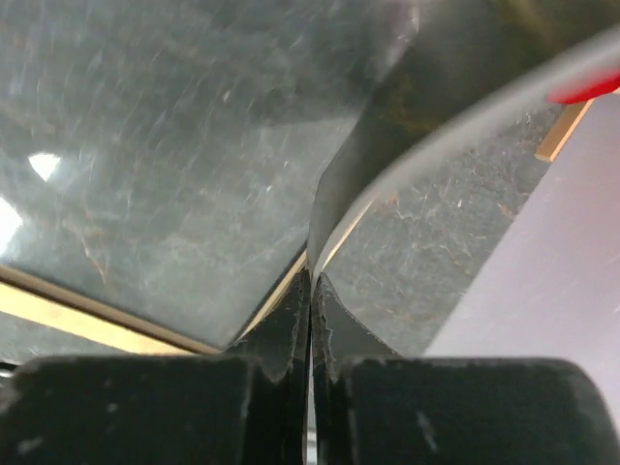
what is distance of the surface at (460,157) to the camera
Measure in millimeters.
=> Approx. 478 millimetres
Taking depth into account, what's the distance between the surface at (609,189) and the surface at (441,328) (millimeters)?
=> Approx. 304 millimetres
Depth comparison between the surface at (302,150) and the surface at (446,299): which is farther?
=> The surface at (446,299)
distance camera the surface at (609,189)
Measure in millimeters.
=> Approx. 572 millimetres
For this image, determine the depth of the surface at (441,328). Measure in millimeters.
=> Approx. 605 millimetres
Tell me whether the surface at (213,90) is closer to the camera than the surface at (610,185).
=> Yes
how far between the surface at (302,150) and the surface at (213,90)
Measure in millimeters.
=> Approx. 89 millimetres
